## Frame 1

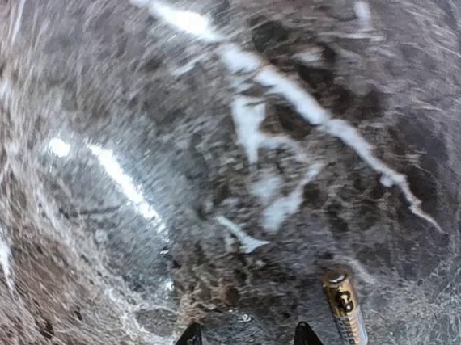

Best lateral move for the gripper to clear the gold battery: left.
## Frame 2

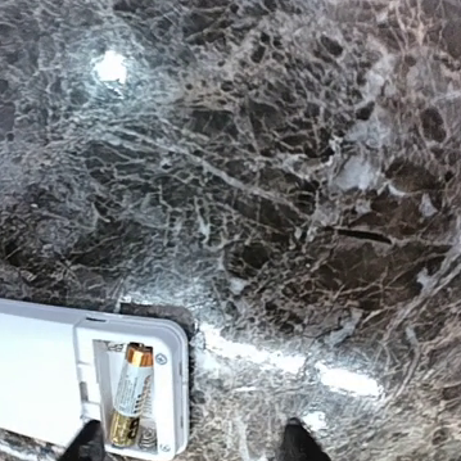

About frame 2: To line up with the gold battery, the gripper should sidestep left.
